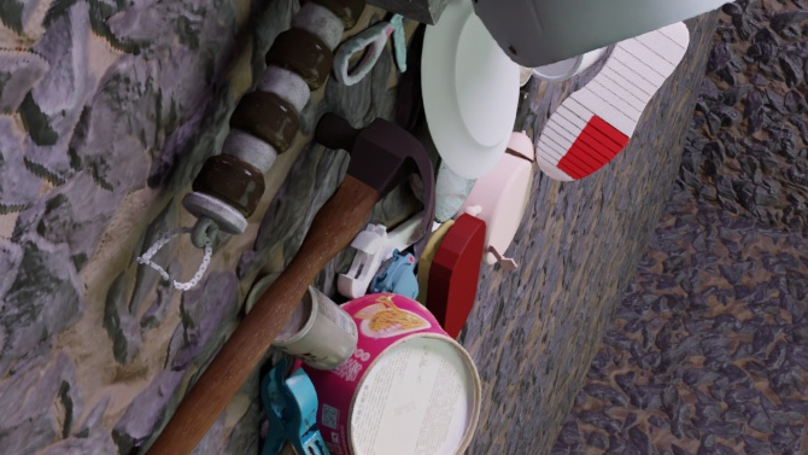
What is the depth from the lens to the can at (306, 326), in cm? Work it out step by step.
Opposite edges: (248, 294), (356, 349)
Physical size parallel to the image plane ≈ 9.5 cm
Size in pixels = √((356 − 248)² + (349 − 294)²) = 121 px
Focal length ≈ 1110 px
Depth = focal length × physical size / size in pixels = 1110 × 9.5 / 121 = 87.1 cm
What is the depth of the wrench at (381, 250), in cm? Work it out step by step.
Opposite edges: (418, 214), (343, 297)
Physical size parallel to the image plane ≈ 11.0 cm
Size in pixels = √((418 − 343)² + (297 − 214)²) = 112 px
Depth = focal length × physical size / size in pixels = 1110 × 11.0 / 112 = 109.0 cm
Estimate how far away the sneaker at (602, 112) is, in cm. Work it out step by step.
Opposite edges: (687, 27), (545, 174)
Physical size parallel to the image plane ≈ 24.7 cm
Size in pixels = √((687 − 545)² + (174 − 27)²) = 204 px
Depth = focal length × physical size / size in pixels = 1110 × 24.7 / 204 = 134.4 cm
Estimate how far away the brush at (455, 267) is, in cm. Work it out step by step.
Opposite edges: (470, 213), (446, 332)
Physical size parallel to the image plane ≈ 12.7 cm
Size in pixels = √((470 − 446)² + (332 − 213)²) = 121 px
Depth = focal length × physical size / size in pixels = 1110 × 12.7 / 121 = 116.5 cm
